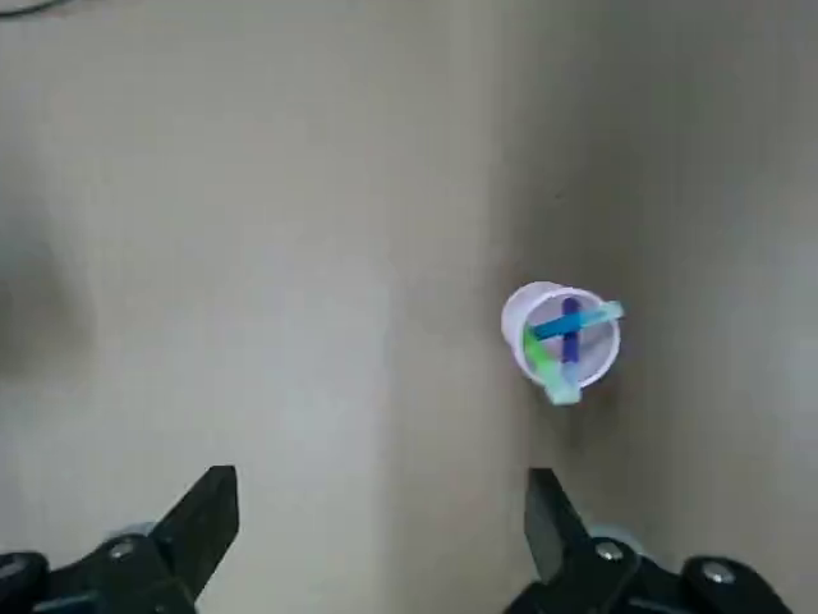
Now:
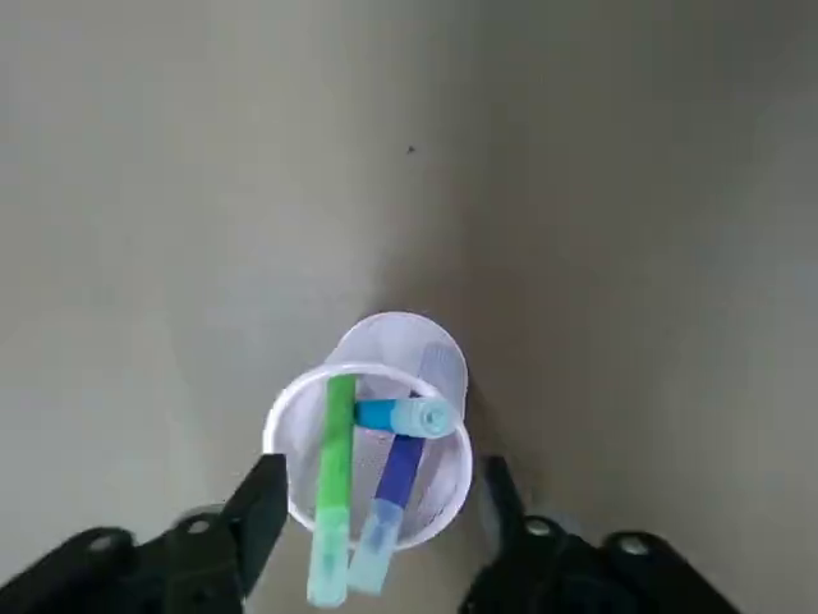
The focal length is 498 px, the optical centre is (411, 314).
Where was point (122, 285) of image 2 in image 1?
[382, 260]
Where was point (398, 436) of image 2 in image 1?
[566, 335]
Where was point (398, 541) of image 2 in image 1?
[580, 382]
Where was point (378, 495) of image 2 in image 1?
[567, 362]
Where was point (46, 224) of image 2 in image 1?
[341, 221]
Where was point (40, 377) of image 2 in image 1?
[312, 317]
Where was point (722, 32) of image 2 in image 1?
[719, 150]
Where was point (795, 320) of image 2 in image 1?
[753, 292]
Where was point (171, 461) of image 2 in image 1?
[391, 374]
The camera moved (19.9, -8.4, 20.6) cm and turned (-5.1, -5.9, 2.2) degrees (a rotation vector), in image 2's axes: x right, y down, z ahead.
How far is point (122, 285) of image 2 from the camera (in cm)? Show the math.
In image 1: (382, 260)
Lens distortion: small
With the camera's turn undone = (382, 260) rotated by (5.1, 5.9, -2.2) degrees = (430, 215)
Shift in x = 430 - 122 = 308 px
Pixels from centre = 430 - 411 = 19 px
Depth = (focal length * move right - pixels from centre * move ahead) / shift = (498 * 19.9 - 19 * 20.6) / 308 = (9910.2 - 391.4) / 308 = 9518.8 / 308 = 30.9 cm
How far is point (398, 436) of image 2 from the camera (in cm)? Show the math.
In image 1: (566, 335)
Lens distortion: small
With the camera's turn undone = (566, 335) rotated by (5.1, 5.9, -2.2) degrees = (624, 283)
Shift in x = 624 - 398 = 226 px
Pixels from centre = 624 - 411 = 213 px
Depth = (focal length * move right - pixels from centre * move ahead) / shift = (498 * 19.9 - 213 * 20.6) / 226 = (9910.2 - 4387.8) / 226 = 5522.4 / 226 = 24.4 cm
